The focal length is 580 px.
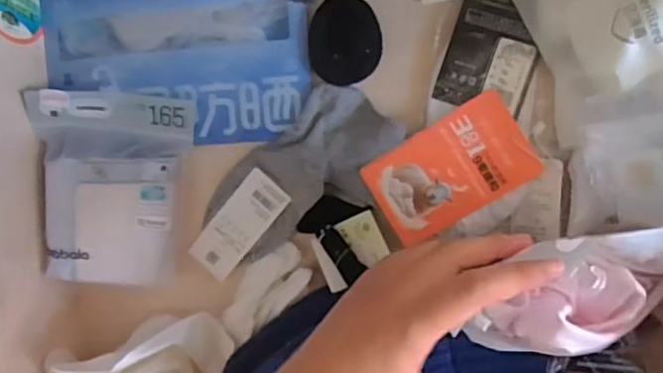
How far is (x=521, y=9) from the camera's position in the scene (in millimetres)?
457

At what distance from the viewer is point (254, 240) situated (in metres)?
0.517

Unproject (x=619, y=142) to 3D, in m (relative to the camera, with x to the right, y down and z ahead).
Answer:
(0.208, -0.032, 0.419)

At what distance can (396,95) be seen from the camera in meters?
0.494

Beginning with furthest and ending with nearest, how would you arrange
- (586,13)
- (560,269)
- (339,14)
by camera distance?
(339,14), (586,13), (560,269)

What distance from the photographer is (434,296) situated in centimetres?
29.0

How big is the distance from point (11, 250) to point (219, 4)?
0.872 feet

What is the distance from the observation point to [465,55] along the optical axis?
47.4cm

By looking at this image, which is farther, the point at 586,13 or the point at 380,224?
the point at 380,224

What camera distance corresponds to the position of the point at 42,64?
521mm

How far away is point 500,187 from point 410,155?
0.077 metres

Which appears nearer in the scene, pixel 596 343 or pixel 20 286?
pixel 596 343

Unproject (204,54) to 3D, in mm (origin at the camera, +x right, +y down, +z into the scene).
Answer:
(-110, -115, 502)

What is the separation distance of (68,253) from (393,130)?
296mm

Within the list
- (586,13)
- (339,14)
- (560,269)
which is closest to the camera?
(560,269)

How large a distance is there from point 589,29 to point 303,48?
224mm

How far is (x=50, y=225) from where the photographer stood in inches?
19.74

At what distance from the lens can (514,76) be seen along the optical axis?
18.28 inches

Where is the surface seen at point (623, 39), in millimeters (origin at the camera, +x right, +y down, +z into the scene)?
(203, -102, 402)

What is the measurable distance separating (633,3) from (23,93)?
478 millimetres

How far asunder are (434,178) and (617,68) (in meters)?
0.156

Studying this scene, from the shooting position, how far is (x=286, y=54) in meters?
0.498
